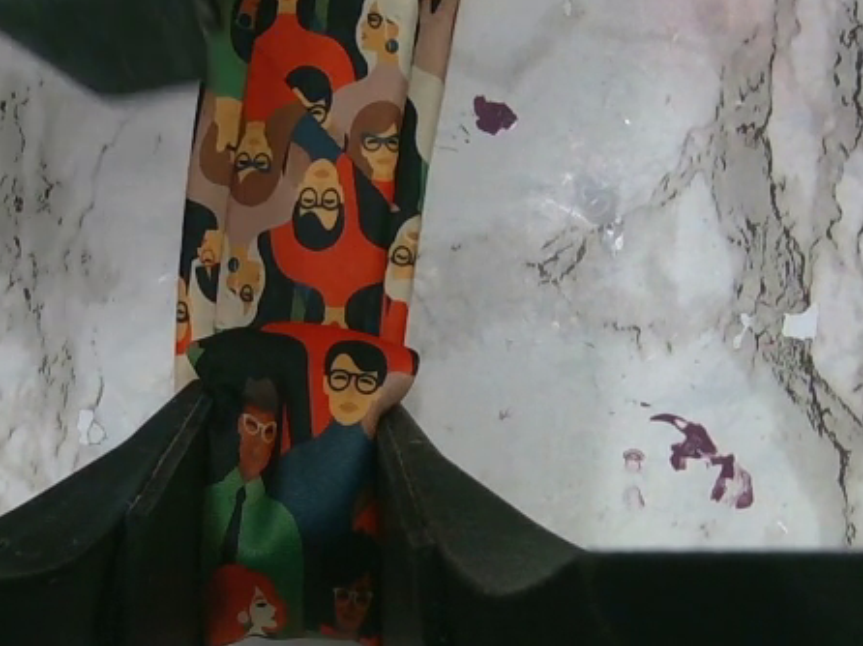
Along the approach vector, what's the offset from the TCP to the cloth seen at (341, 0)? A rough figure will do.
Answer:
6 cm
hand lined up w/ the cloth seen at (341, 0) to within 2.5 cm? True or false?
Answer:
False
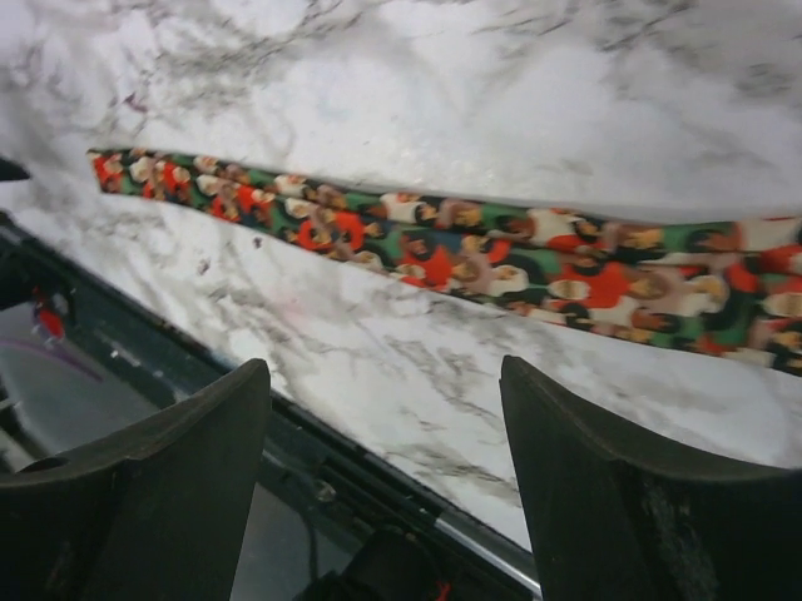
Along the approach vector, what's the offset from the TCP to the printed fabric seen at (708, 288)? A rough figure will do.
Answer:
5 cm
hand lined up w/ the printed fabric seen at (708, 288) to within 5 cm? True or false?
Answer:
False
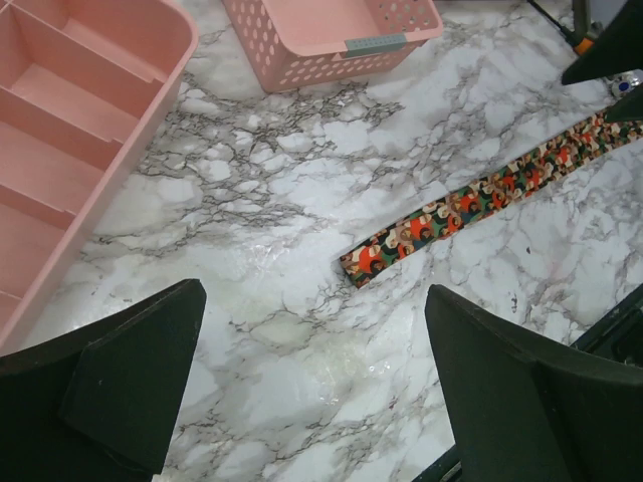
Along the approach vector, what's the offset from the TCP to the basket seen at (376, 39)? A rough figure will do.
Answer:
32 cm
hand lined up w/ the basket seen at (376, 39) to within 3 cm? True or false?
Answer:
False
